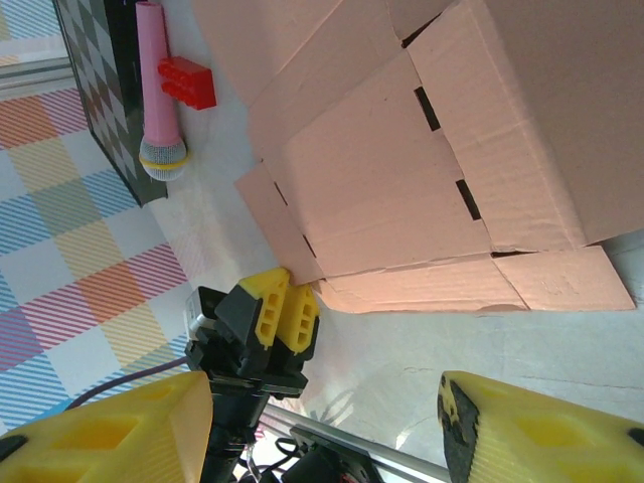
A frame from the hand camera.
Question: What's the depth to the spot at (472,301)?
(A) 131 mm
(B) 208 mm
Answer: (B) 208 mm

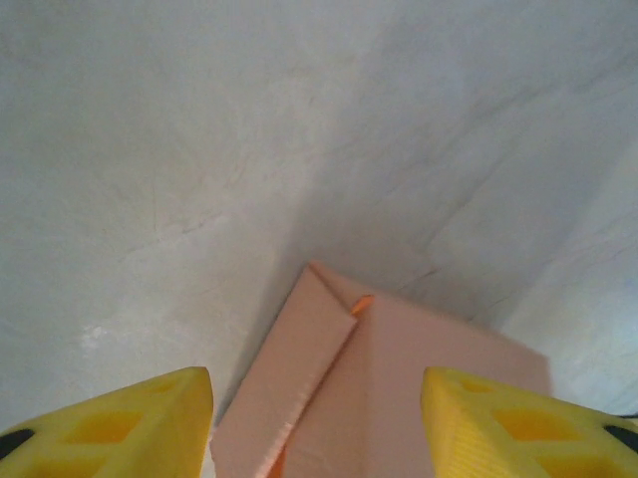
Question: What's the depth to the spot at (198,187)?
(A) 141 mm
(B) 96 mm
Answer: (A) 141 mm

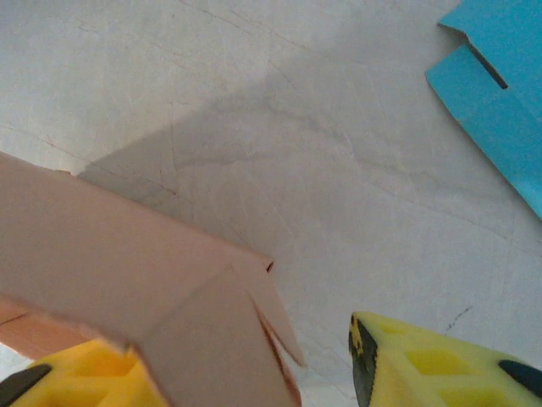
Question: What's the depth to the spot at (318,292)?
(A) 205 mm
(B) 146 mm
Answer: (A) 205 mm

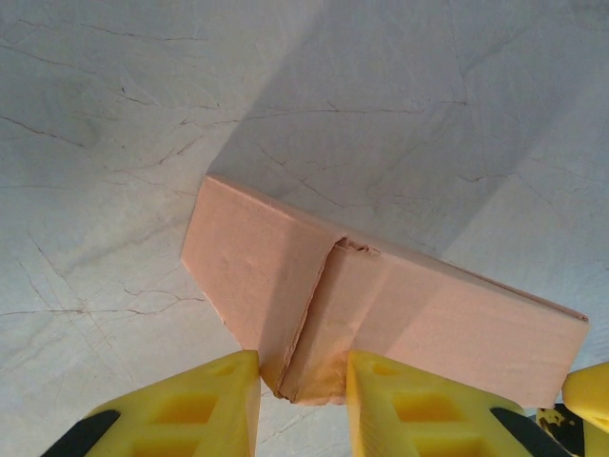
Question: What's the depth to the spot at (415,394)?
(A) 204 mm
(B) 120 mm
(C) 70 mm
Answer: (C) 70 mm

